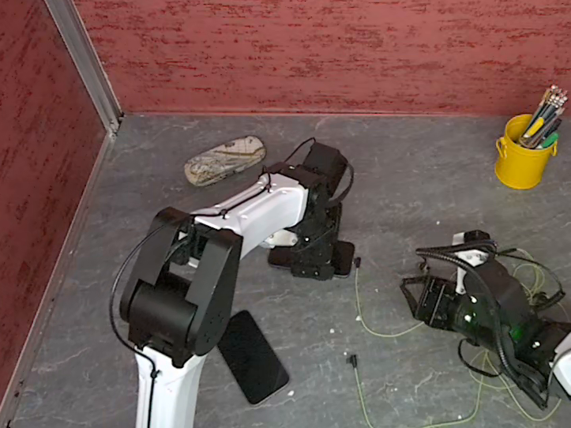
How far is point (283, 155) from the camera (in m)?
1.179
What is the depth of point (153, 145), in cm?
119.1
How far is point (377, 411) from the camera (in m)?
0.854
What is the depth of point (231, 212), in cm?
61.8
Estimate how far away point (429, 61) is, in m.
1.155
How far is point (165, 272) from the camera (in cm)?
60.6
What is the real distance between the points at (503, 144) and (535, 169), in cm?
8.6
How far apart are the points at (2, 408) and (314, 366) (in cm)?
49.5
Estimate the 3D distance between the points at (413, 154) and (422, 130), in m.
0.072
